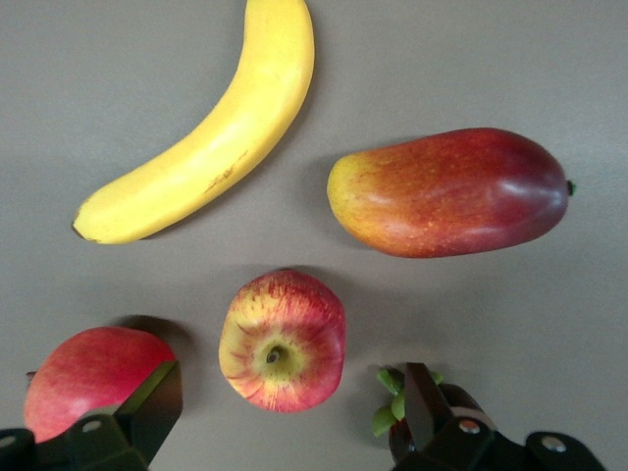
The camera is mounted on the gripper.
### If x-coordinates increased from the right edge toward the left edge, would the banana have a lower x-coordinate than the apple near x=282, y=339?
No

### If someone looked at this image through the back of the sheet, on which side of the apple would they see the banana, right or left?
Right

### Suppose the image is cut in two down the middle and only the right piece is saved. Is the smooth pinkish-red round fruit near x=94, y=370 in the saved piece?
No

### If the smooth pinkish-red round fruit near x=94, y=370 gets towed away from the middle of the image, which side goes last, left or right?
Right

